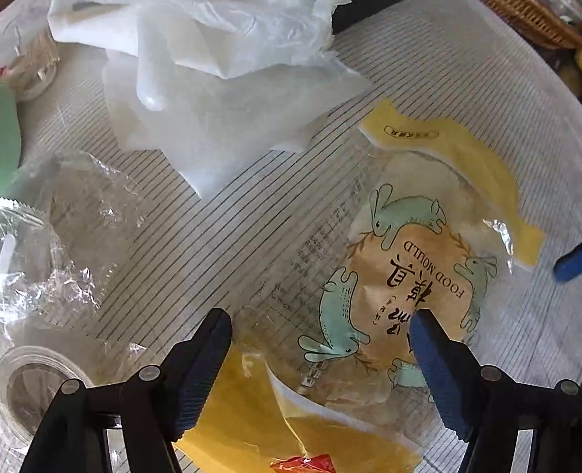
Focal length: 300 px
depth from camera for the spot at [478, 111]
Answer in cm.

Approximately 19.6cm

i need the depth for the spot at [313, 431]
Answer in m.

Approximately 0.103m

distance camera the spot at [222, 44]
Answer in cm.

Approximately 13.6cm

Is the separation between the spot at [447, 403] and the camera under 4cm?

No

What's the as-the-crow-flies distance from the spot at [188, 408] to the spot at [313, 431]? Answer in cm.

Approximately 5.9cm

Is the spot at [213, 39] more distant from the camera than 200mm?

No

